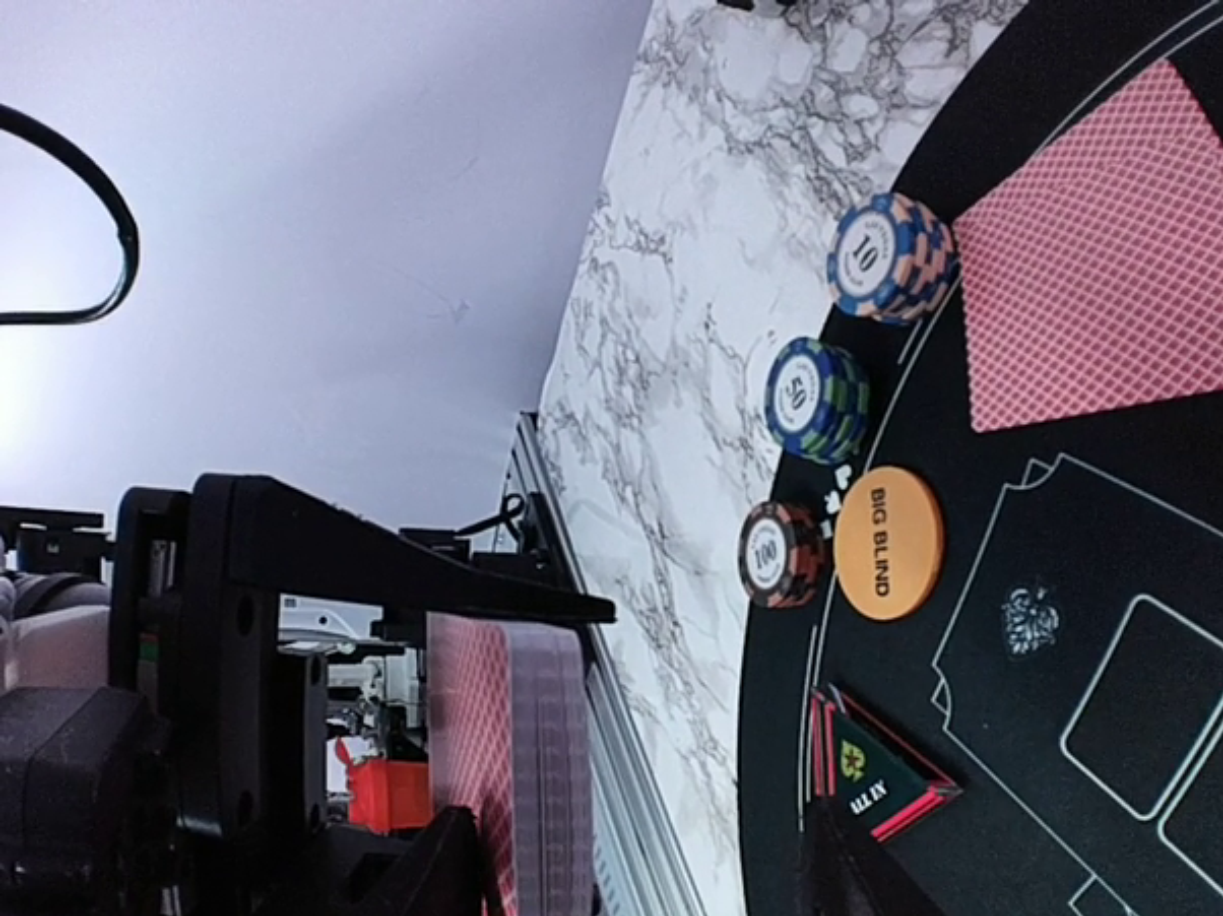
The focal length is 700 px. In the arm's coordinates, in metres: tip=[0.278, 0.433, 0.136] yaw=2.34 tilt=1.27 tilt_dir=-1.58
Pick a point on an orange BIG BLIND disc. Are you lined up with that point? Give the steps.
Orange BIG BLIND disc: pixel (890, 522)
Spot straight below the gripper: (640, 837)
Error right in the picture: about -0.061 m, after correcting for the viewing angle (in raw pixels, the point is right of the landing spot)
Error up in the picture: about 0.069 m
Picture right, in the arm's axes = (cos(yaw), sin(yaw)) = (cos(2.34), sin(2.34)) = (-0.696, 0.718)
Picture up, in the arm's axes = (-sin(yaw), cos(yaw)) = (-0.718, -0.696)
Move = error right * picture right + error up * picture up = -0.061 * (-0.696, 0.718) + 0.069 * (-0.718, -0.696) = (-0.007, -0.092) m
Target = tip + move = (0.278, 0.433) + (-0.007, -0.092) = (0.271, 0.341) m
Distance to move = sqrt((-0.007)^2 + (-0.092)^2) = 0.092 m
Lined up (within 0.02 m)? 0.092 >= 0.02, so no
